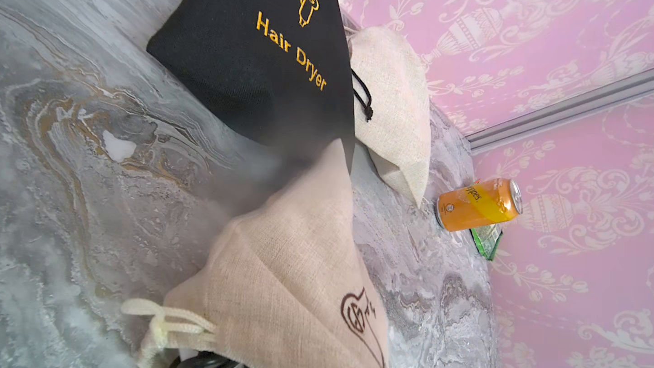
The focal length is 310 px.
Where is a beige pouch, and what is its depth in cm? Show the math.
Pixel: (385, 62)
Endpoints: (386, 28), (397, 190)
Apparent span = sqrt((397 - 386)^2 + (190 - 28)^2) = 162 px
True span: about 21.0 cm
Distance from the camera = focal length * true span / apparent span = 310 * 21.0 / 162 = 40.2 cm
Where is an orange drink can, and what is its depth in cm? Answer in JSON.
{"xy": [485, 204], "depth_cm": 47.8}
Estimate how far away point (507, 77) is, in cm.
61.4
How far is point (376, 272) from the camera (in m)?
0.388
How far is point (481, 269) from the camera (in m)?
0.641
